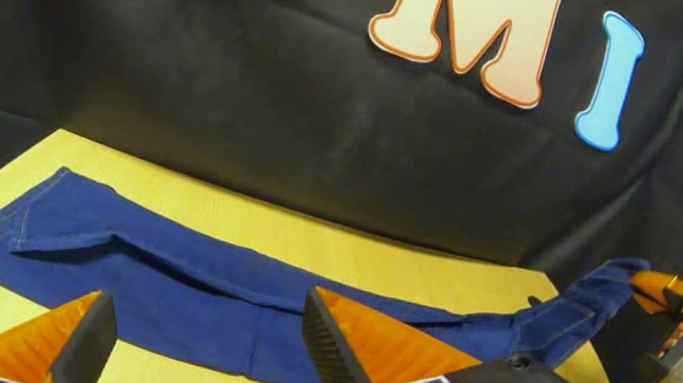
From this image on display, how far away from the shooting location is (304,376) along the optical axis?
13.81 inches

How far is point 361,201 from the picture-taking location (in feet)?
2.02

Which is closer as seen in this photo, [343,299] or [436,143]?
[343,299]

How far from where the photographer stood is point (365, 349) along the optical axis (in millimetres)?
111

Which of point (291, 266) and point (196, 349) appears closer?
point (196, 349)

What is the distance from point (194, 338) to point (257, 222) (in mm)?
248

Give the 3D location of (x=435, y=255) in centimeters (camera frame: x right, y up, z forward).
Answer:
(18.3, -13.9, 72.5)

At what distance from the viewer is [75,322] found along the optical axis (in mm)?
98

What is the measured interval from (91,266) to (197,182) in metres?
0.26

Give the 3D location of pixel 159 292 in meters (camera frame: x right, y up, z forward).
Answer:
(-0.172, -0.121, 0.349)

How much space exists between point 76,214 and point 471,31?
555 mm

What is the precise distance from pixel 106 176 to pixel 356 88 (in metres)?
0.36

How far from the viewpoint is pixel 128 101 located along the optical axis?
45.3 cm

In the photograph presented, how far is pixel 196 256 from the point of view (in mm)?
416

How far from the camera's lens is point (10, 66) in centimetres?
37.6

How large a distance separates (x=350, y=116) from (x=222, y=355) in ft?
1.19

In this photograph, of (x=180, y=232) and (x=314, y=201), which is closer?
(x=180, y=232)

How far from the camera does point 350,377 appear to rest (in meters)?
0.10

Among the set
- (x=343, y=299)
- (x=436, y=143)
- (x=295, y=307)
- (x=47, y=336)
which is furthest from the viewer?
(x=436, y=143)

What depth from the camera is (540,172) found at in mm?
675

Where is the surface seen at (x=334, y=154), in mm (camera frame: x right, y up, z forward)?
(-10, 59, 550)

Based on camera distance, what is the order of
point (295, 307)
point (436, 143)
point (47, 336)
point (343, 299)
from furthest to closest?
point (436, 143), point (295, 307), point (343, 299), point (47, 336)

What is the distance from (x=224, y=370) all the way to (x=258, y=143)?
337mm
